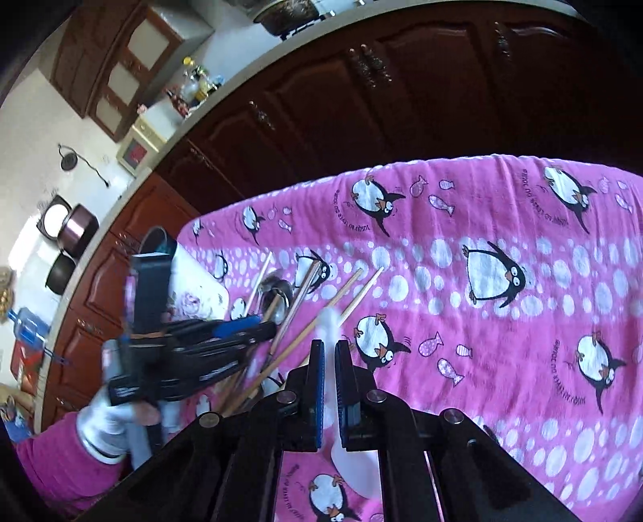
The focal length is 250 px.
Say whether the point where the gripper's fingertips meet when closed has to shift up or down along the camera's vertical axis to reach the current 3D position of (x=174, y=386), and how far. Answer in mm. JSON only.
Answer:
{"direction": "down", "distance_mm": 33}

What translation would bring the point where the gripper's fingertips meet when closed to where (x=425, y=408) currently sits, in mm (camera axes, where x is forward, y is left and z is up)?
(20, -71, -51)

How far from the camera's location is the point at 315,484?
15.2 cm

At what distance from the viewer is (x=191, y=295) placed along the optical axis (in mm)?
281

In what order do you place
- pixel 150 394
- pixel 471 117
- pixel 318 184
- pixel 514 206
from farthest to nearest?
pixel 471 117 → pixel 318 184 → pixel 514 206 → pixel 150 394

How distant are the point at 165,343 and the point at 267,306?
0.479 feet

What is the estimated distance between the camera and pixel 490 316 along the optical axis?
158 millimetres

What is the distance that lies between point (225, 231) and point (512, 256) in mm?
393

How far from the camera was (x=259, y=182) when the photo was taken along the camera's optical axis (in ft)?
3.358

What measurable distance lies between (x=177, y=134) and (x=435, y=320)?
1.187 metres

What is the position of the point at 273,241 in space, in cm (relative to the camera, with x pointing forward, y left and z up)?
(31.9, 6.6, 5.8)

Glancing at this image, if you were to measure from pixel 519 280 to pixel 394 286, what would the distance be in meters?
0.111

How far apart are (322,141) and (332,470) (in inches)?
36.07

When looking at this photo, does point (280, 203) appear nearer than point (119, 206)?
Yes

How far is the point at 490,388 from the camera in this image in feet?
0.430

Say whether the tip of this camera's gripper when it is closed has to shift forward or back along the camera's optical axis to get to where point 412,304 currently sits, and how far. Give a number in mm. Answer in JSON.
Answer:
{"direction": "forward", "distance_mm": 69}

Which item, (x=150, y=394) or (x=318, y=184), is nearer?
(x=150, y=394)

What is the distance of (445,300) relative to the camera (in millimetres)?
184

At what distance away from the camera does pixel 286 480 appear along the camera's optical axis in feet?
0.539

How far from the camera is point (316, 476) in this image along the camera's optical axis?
0.514 ft

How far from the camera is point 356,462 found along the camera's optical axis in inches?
5.88

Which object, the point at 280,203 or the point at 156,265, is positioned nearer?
the point at 156,265

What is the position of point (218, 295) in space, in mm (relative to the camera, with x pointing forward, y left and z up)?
(327, 149, -14)

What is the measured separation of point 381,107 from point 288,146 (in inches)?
15.06

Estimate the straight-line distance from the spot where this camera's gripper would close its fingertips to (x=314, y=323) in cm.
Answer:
11.1

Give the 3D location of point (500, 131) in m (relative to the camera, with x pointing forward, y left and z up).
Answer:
(0.523, -0.565, 0.494)

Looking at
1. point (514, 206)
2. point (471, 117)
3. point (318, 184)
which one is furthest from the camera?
point (471, 117)
